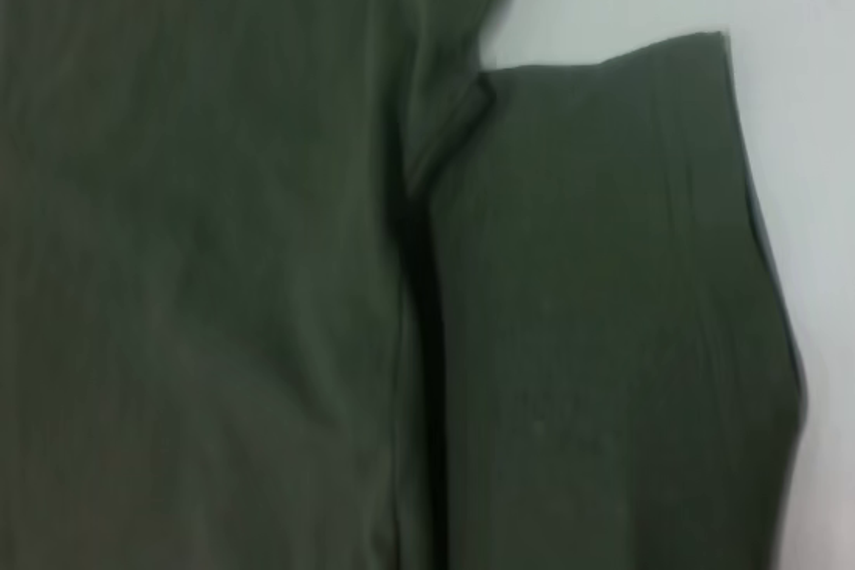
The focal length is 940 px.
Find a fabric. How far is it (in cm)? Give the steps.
Position in the image: (623, 371)
Edges: (444, 318), (780, 299)
Apparent span = √((780 − 444)² + (318 − 299)²) = 337 px
True span ≈ 9.2 cm
Depth = focal length × true span / apparent span = 940 × 9.2 / 337 = 25.7 cm
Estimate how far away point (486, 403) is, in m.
0.252
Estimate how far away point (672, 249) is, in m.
0.239
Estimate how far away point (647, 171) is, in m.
0.247
